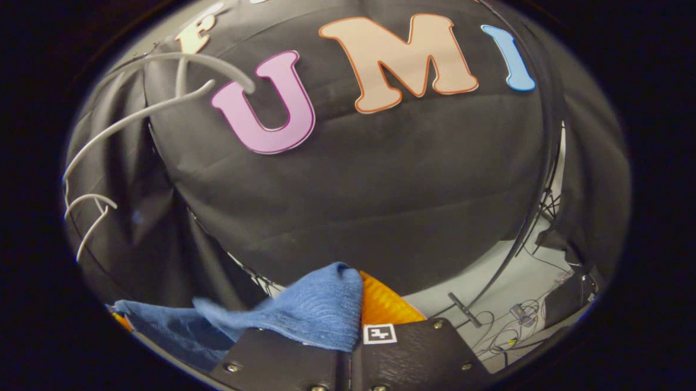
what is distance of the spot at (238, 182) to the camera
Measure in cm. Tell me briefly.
Seen from the camera, the spot at (238, 182) lies at a depth of 51.4 centimeters.
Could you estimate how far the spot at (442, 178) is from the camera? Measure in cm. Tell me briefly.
Looking through the camera, the spot at (442, 178) is about 50.8 centimeters away.
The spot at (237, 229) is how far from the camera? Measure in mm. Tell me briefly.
From the lens, the spot at (237, 229) is about 625 millimeters away.
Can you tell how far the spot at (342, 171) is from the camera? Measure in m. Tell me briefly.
From where the picture was taken, the spot at (342, 171) is about 0.510 meters away.
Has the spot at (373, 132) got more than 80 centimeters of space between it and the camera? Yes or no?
no
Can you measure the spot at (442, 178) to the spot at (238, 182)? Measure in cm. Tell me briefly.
A string stretched from the spot at (442, 178) to the spot at (238, 182) would measure 61.5 centimeters.
